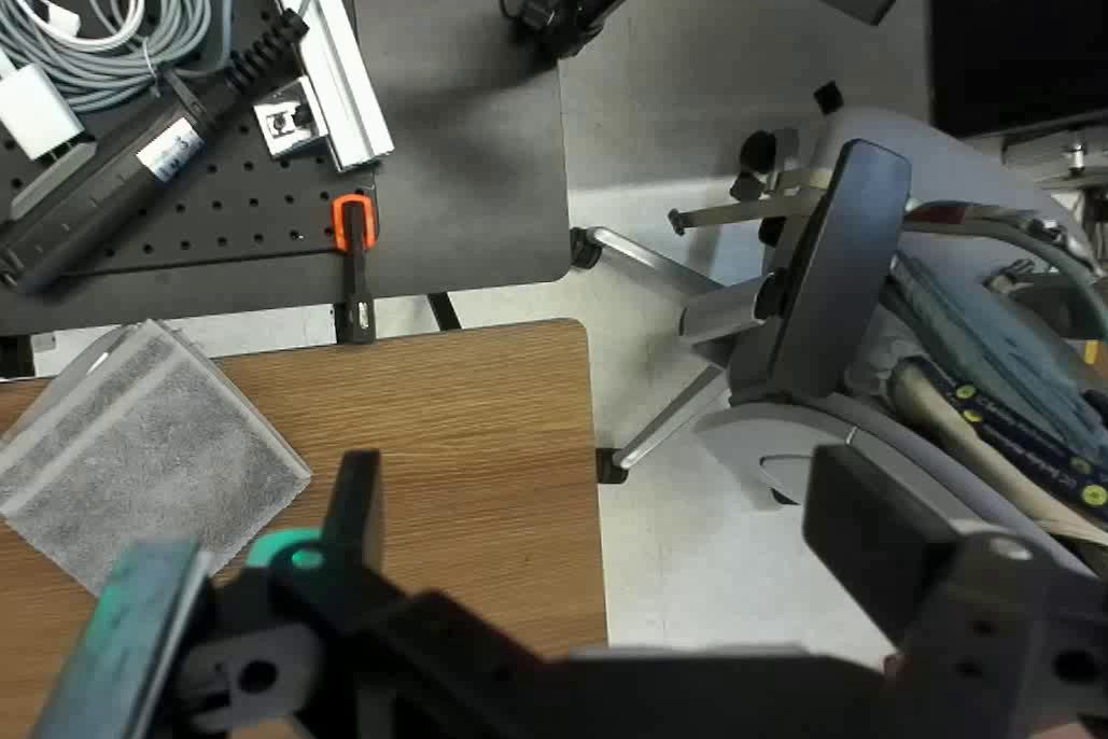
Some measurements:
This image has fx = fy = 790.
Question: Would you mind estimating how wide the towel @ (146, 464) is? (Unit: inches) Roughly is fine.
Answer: ~7 in

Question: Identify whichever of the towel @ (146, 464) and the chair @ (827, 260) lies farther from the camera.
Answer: the chair

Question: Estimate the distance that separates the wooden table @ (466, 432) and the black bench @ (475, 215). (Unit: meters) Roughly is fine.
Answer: ~0.18 m

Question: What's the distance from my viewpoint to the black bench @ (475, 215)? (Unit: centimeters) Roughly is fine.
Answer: ~63 cm

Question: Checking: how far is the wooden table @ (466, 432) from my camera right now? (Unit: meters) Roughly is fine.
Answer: ~0.65 m

